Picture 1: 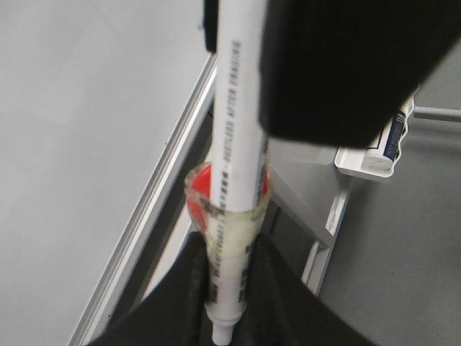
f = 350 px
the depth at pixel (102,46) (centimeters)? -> 21.4 cm
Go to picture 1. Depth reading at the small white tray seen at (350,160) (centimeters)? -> 55.4 cm
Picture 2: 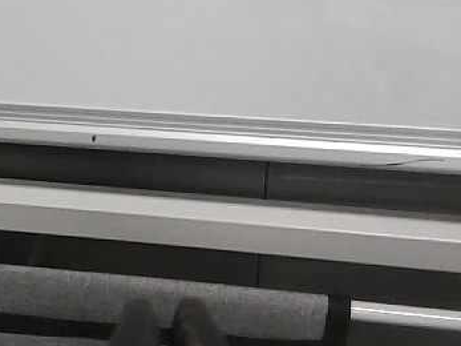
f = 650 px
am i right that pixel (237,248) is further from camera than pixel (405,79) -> yes
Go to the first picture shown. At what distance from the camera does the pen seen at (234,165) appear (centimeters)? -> 8.5 cm
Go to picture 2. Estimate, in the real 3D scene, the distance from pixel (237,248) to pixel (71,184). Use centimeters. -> 8.2 cm
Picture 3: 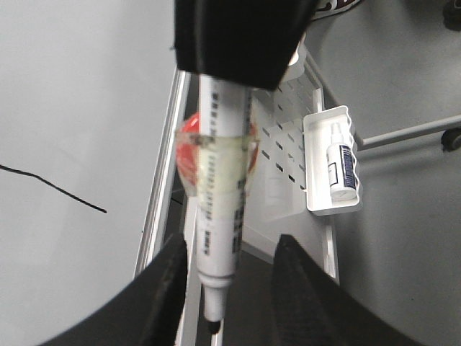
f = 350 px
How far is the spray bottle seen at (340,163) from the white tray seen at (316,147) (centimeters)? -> 7.0 cm
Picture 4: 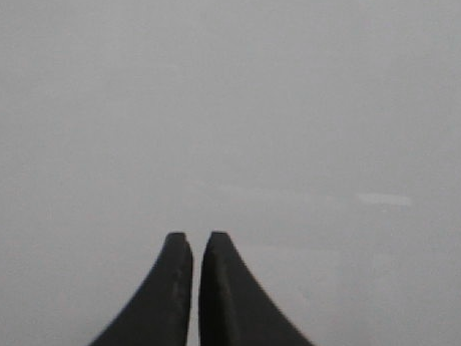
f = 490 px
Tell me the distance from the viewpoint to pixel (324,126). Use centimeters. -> 26.0 cm
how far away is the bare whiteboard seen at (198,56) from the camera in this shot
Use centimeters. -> 24.6 cm
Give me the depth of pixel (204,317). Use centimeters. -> 10.2 cm
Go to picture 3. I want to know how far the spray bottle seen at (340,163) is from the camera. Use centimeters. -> 58.9 cm
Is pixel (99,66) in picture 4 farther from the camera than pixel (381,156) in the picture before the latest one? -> no
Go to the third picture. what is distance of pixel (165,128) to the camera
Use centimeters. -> 32.1 cm
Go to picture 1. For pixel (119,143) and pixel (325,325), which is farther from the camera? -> pixel (119,143)
